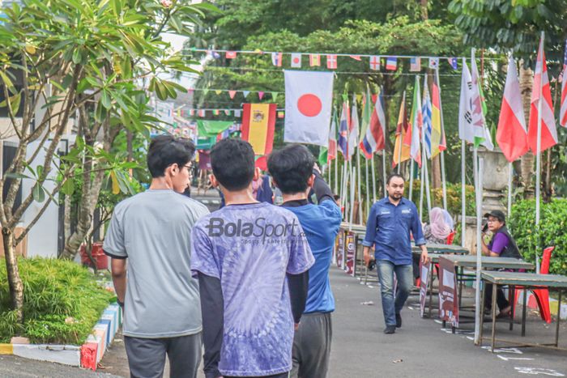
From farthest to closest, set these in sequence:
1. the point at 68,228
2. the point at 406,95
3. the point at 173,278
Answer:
the point at 406,95 > the point at 68,228 > the point at 173,278

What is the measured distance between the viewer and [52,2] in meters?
8.12

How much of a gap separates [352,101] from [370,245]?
2291 centimetres

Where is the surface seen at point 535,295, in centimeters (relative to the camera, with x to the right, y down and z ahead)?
(339, 144, 1374)

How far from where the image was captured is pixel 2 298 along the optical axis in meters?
9.33

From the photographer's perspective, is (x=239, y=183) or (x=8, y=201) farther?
(x=8, y=201)

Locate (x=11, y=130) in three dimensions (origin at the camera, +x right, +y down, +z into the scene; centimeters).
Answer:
(-403, -86, 1512)

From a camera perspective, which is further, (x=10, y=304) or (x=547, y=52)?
(x=547, y=52)

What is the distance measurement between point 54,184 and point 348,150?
574 inches

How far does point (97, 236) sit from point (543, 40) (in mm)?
10348

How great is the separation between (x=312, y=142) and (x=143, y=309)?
1408 centimetres

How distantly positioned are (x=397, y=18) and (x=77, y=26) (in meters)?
21.8

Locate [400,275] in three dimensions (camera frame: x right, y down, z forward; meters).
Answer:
(1.42, 1.05, 12.35)

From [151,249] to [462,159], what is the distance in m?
14.3

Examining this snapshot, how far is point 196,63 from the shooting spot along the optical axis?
9430 millimetres

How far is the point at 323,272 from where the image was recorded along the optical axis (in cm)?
616

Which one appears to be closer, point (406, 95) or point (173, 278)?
point (173, 278)

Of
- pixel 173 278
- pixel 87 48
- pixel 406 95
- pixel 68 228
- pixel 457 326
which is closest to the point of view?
pixel 173 278

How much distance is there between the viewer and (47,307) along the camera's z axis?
30.6 feet

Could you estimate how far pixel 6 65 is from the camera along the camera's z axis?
9047 mm

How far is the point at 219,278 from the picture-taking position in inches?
173

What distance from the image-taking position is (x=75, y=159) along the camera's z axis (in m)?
8.67

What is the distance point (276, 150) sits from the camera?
5609 mm
